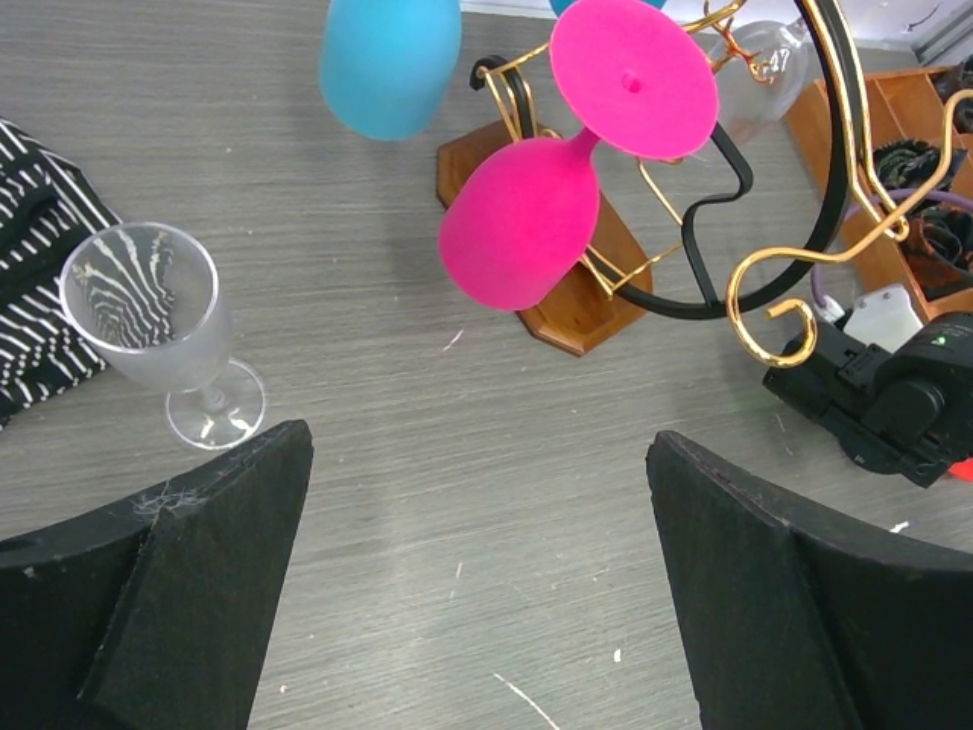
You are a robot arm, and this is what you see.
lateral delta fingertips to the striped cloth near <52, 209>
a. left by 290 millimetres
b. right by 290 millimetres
a
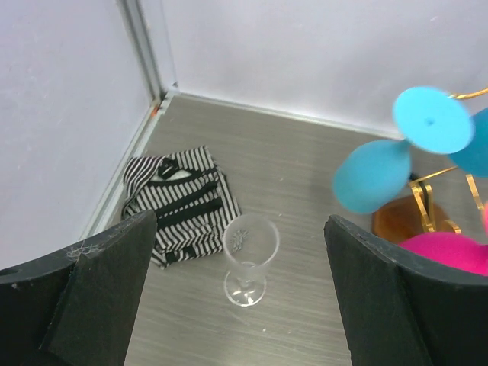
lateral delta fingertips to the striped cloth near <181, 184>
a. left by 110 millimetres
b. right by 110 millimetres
a
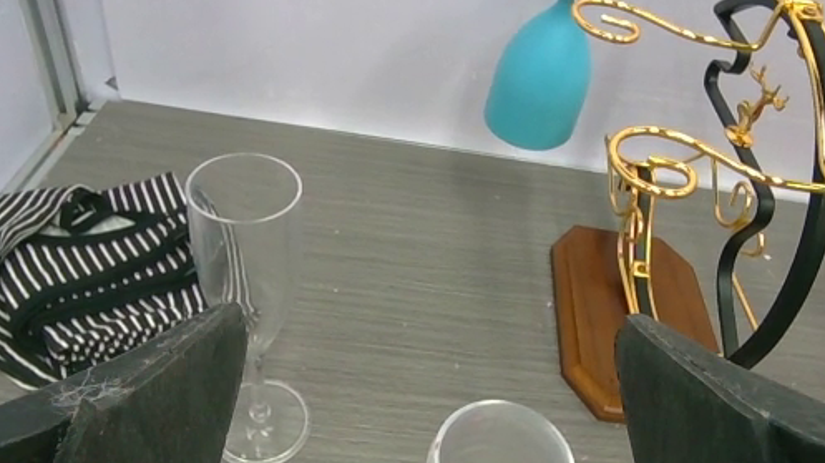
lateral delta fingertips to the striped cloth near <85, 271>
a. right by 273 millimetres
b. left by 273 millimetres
b
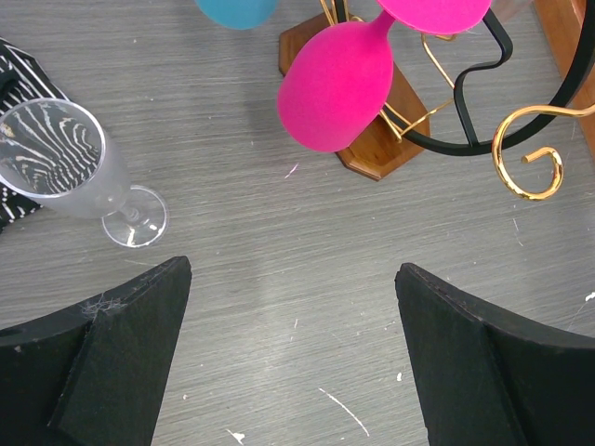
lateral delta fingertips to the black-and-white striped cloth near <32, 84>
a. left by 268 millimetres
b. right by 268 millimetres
a
